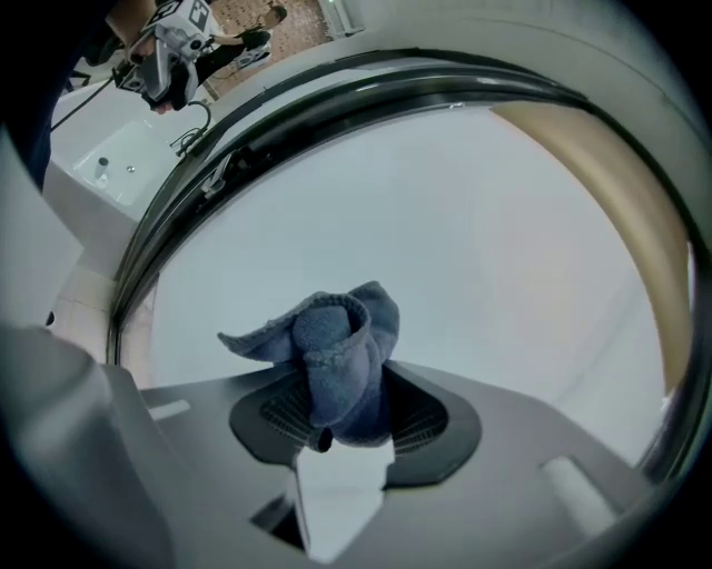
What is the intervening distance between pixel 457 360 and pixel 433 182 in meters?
0.17

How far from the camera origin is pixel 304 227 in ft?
0.59

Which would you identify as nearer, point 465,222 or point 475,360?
point 475,360

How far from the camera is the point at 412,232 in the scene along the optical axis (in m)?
0.14

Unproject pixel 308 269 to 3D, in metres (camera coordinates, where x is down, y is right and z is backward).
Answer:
(-0.009, -0.045, -0.159)

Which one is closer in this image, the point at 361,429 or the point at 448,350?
the point at 361,429

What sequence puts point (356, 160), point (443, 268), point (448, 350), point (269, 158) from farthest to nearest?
point (269, 158), point (356, 160), point (443, 268), point (448, 350)

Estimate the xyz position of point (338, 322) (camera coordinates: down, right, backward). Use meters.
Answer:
(0.024, -0.009, -0.090)

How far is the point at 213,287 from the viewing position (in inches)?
7.60

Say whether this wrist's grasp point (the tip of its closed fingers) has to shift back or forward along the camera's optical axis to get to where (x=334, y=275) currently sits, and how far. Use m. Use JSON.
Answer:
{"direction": "forward", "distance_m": 0.043}

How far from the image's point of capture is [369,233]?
0.15 metres

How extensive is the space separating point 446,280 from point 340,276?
0.290ft

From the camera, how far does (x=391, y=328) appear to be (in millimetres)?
111

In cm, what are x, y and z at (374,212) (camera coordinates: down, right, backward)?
(-6.6, 1.9, -16.2)

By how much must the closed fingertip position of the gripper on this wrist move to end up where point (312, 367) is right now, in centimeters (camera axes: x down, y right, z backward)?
(-0.8, -1.5, 2.8)

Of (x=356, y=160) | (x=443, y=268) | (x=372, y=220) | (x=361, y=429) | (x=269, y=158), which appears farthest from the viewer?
(x=269, y=158)

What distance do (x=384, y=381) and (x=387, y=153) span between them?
0.819ft

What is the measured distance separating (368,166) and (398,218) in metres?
0.10

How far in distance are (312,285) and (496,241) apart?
171mm

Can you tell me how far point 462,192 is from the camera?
14.4 centimetres

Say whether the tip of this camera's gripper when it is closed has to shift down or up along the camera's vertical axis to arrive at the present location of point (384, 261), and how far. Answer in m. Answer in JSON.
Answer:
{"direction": "up", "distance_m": 0.067}

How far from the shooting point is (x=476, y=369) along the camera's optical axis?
95mm

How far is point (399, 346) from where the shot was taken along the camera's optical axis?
11.6cm

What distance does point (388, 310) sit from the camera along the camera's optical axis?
11.6cm

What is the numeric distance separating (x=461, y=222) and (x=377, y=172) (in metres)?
0.11

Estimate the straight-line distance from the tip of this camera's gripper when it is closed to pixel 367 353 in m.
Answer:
0.02
